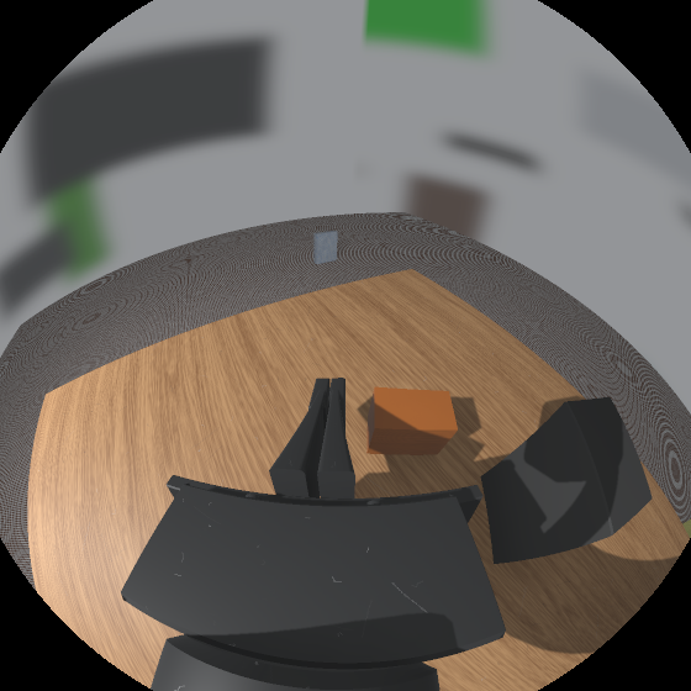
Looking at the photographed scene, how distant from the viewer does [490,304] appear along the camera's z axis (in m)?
2.16

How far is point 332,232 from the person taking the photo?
2382 mm

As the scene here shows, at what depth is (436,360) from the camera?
21.5 cm

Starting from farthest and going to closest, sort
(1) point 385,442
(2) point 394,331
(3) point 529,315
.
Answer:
(3) point 529,315 → (2) point 394,331 → (1) point 385,442

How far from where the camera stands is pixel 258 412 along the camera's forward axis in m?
0.17

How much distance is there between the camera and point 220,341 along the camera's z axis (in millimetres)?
220

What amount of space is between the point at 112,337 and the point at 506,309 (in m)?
3.80

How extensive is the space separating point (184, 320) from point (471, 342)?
2.09 metres

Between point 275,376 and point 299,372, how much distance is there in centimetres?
2.0

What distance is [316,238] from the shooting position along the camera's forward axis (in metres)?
2.33

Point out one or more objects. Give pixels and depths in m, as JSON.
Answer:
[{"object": "block", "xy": [410, 421], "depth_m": 0.128}, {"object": "box", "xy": [559, 481], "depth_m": 0.066}]

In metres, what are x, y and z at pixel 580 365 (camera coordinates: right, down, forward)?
(2.188, 0.189, 1.541)

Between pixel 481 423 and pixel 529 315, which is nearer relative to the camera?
pixel 481 423

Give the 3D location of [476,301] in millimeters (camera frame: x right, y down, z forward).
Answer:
(1297, -432, 2167)

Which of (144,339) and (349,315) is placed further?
(144,339)

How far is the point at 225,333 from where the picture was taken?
228mm

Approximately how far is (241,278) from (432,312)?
238.3cm

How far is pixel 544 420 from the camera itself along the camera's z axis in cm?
16.3
